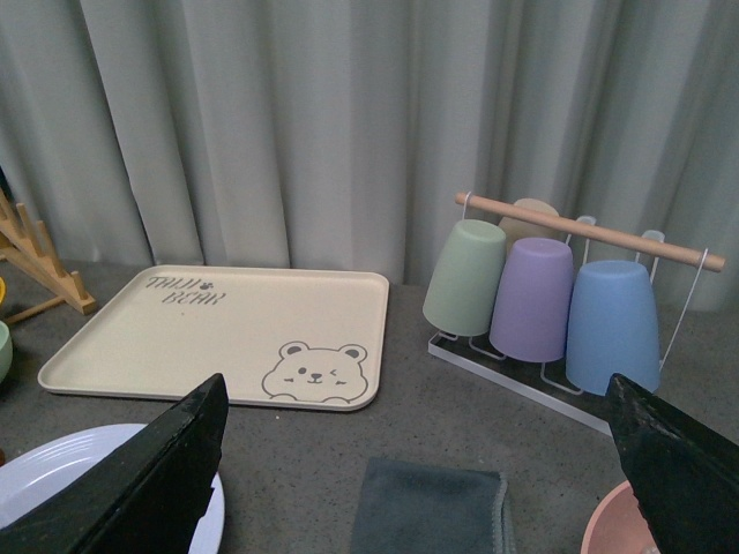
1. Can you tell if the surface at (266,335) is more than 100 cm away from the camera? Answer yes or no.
No
